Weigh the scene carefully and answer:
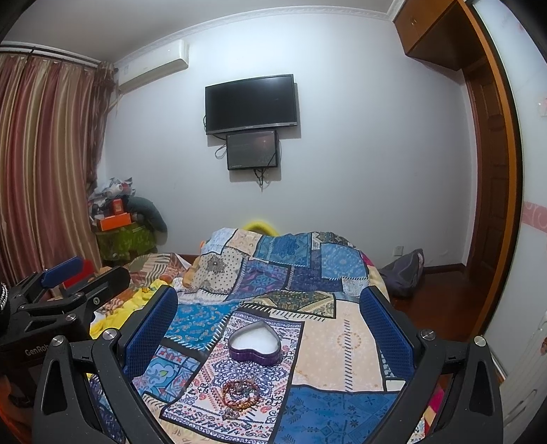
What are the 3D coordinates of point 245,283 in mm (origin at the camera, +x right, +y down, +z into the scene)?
(-108, 234, 802)

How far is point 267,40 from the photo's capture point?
1402 mm

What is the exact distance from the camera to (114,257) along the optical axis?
1.523m

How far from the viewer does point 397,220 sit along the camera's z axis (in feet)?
5.282

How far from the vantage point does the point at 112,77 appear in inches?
60.68

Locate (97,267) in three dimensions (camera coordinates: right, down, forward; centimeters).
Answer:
(-162.6, 41.0, 149.7)

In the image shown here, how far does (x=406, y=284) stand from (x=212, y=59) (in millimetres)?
2449

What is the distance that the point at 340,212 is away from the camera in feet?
5.475

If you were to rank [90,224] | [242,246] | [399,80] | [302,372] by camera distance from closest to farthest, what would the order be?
1. [302,372]
2. [242,246]
3. [399,80]
4. [90,224]

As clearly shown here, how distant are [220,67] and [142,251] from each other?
5.819 feet

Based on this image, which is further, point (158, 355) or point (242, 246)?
point (242, 246)

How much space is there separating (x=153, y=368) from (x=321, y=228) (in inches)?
61.74

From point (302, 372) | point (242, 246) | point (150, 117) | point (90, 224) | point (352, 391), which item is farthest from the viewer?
point (150, 117)

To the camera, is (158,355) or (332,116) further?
(332,116)

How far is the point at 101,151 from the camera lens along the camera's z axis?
1.772 meters

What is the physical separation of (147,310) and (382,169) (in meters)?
1.782

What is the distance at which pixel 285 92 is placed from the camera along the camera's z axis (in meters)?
1.439

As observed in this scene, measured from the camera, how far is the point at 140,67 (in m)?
1.457

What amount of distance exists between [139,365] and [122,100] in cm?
268.4

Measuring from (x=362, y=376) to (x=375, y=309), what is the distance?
321mm

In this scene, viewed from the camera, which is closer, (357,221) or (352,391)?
(352,391)

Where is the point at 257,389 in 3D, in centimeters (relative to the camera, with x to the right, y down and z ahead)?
(-2.4, 27.0, 27.5)

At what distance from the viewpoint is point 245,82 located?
1455 mm
